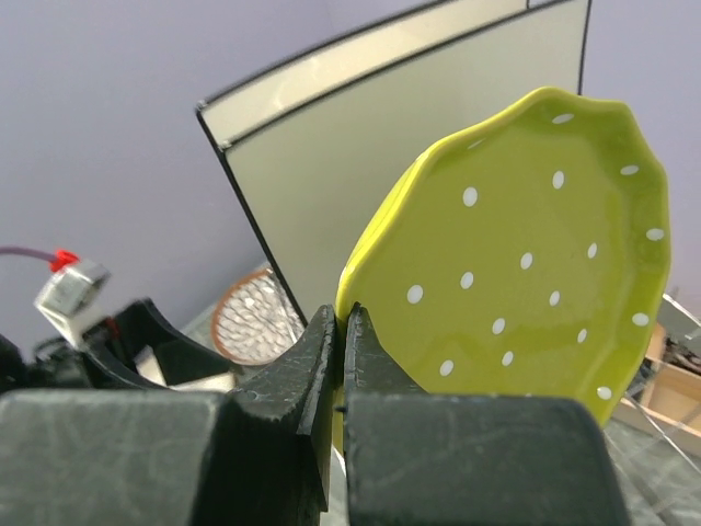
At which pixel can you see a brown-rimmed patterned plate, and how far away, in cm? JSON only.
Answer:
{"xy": [254, 317], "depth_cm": 82.6}

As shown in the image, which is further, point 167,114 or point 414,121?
point 167,114

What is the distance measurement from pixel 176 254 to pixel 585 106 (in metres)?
0.762

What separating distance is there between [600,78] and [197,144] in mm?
603

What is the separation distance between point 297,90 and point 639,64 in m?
0.439

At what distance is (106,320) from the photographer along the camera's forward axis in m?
0.391

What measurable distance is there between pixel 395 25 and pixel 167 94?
1.714 ft

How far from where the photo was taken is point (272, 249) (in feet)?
0.808

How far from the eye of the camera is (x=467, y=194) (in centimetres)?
15.7

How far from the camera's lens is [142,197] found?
2.302 ft

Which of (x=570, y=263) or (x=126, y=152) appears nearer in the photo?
(x=570, y=263)

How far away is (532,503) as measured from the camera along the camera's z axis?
0.029 metres

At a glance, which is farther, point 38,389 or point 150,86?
point 150,86

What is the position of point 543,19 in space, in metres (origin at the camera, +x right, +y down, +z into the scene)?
(0.100, -0.131, 0.231)

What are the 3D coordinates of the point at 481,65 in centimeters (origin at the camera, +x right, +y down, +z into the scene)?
(6.7, -10.8, 23.5)

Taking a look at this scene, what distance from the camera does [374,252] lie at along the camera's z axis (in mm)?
138

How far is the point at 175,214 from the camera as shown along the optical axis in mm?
757

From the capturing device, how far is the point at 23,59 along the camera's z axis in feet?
1.714
